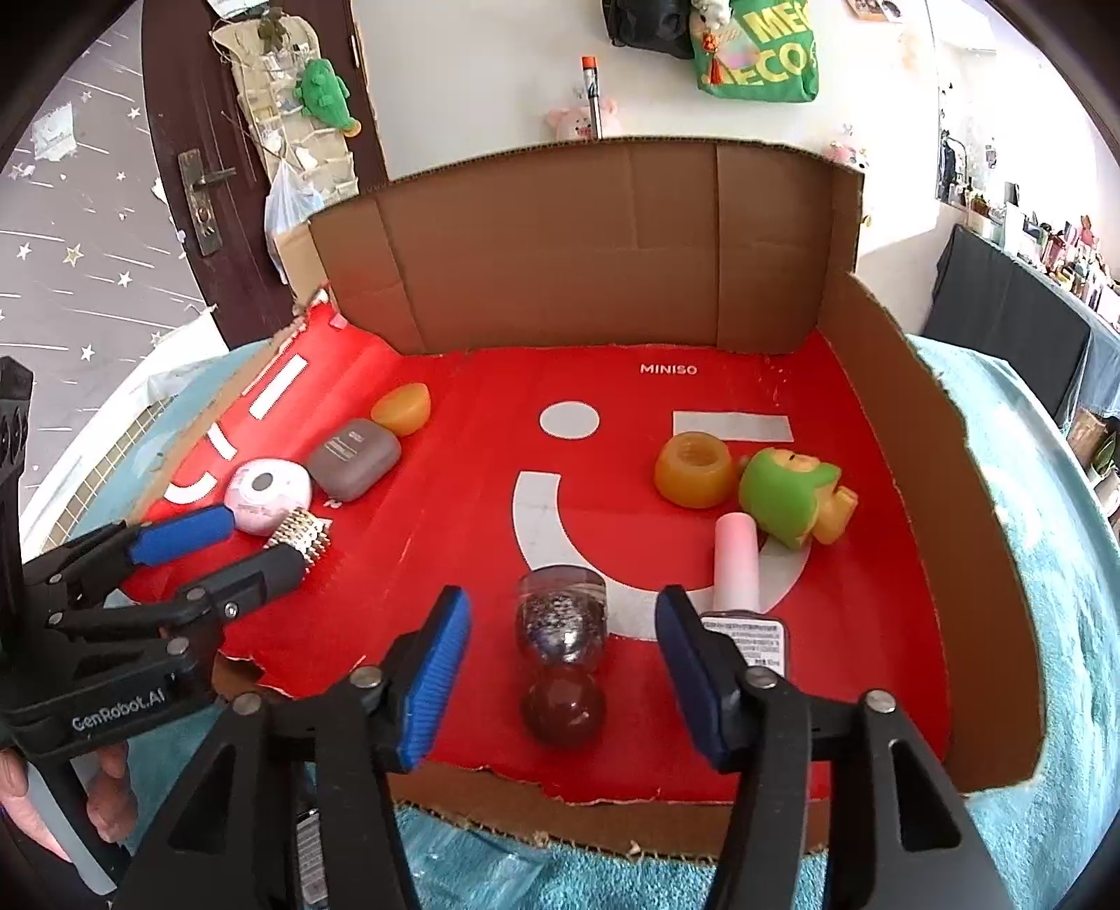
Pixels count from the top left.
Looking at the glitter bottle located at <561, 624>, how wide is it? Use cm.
about 2.6 cm
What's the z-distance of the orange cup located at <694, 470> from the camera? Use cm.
about 17.4 cm
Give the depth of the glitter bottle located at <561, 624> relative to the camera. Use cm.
about 12.7 cm
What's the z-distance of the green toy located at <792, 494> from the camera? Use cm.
about 14.1 cm
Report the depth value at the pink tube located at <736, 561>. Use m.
about 0.142 m
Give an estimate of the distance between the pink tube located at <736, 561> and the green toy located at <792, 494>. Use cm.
about 3.2 cm
